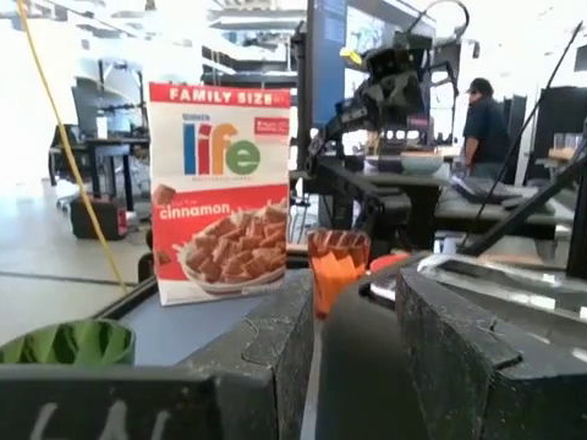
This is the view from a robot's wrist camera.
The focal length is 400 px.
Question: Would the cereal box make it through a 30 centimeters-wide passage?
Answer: Yes

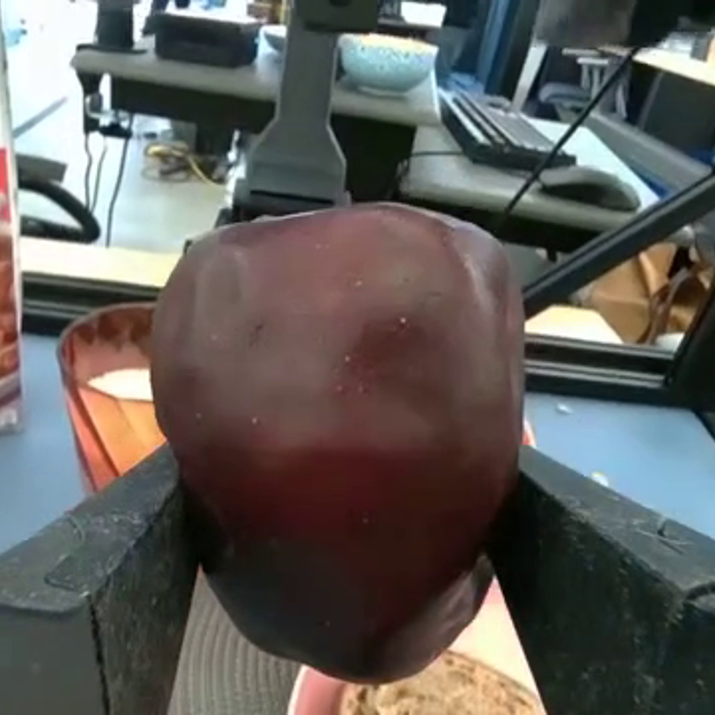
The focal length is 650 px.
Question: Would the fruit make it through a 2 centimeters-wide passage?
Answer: No

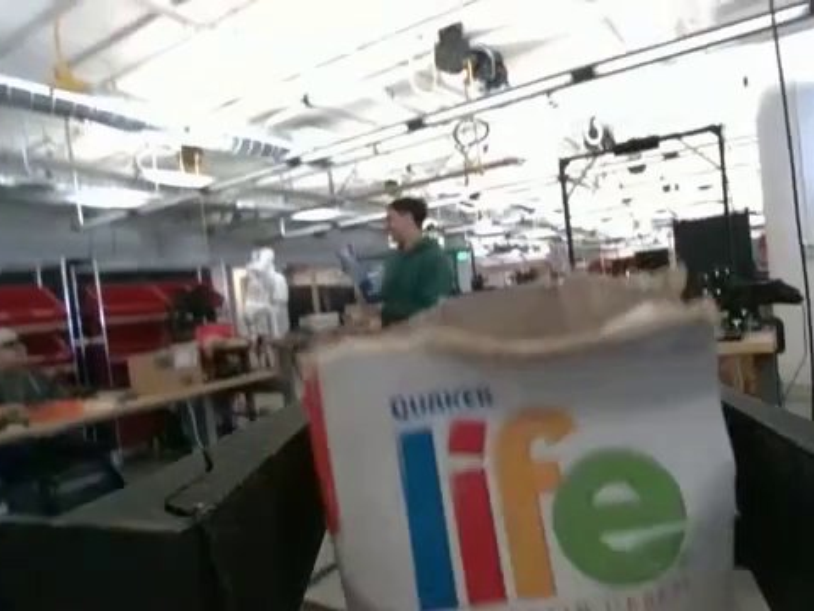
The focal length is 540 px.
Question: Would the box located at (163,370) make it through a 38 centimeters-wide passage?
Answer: Yes

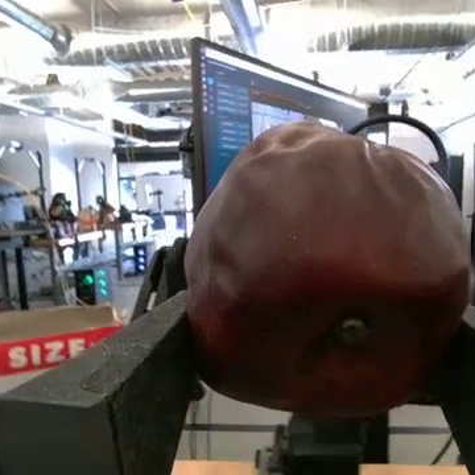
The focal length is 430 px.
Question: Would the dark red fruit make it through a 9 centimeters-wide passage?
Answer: Yes

